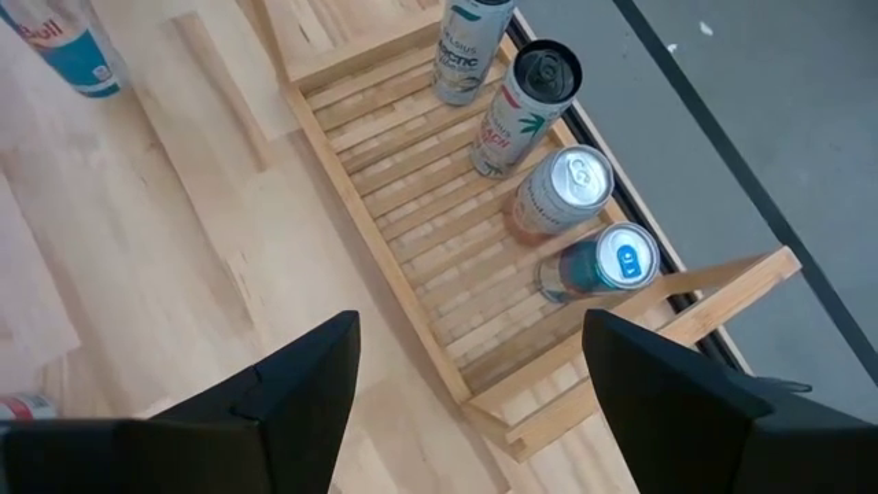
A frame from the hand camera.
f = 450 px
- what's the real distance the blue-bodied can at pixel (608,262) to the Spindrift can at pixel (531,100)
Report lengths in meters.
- approx 0.14 meters
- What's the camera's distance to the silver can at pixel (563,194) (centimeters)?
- 36 centimeters or so.
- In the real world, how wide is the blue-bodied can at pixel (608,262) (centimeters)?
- 4 centimeters or so.
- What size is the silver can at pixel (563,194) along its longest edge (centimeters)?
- Probably 10 centimeters.
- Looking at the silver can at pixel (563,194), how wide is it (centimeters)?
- It's about 6 centimeters across.
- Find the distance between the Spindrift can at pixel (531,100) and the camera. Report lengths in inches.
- Roughly 13 inches.
